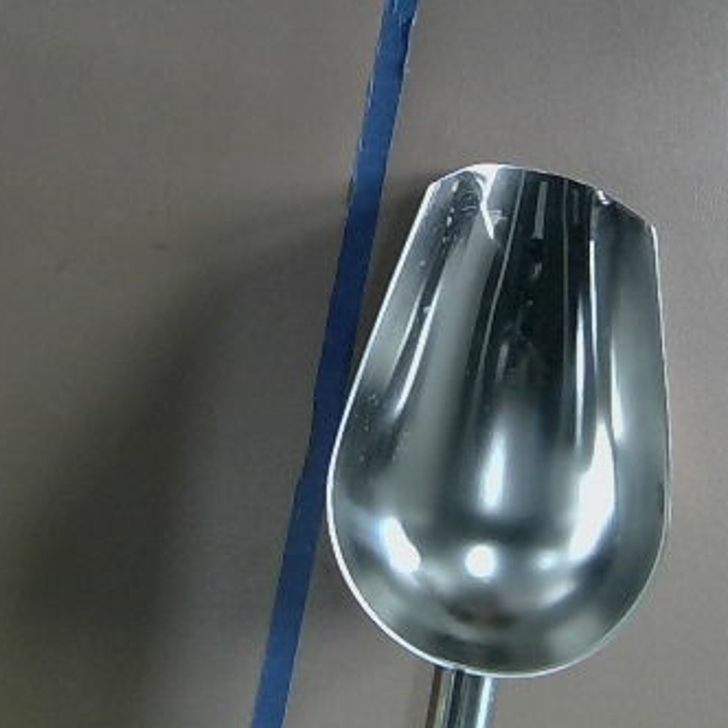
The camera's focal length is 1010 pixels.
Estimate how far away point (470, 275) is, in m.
0.305
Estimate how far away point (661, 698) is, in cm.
33.1
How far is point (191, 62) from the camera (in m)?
0.321
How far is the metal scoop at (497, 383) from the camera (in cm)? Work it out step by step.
Actual span ~ 15.0 cm
Edges: (497, 165), (497, 678)
Apparent span = 678 - 165 = 513 px
Depth = focal length * actual span / apparent span = 1010 * 15.0 / 513 = 29.5 cm
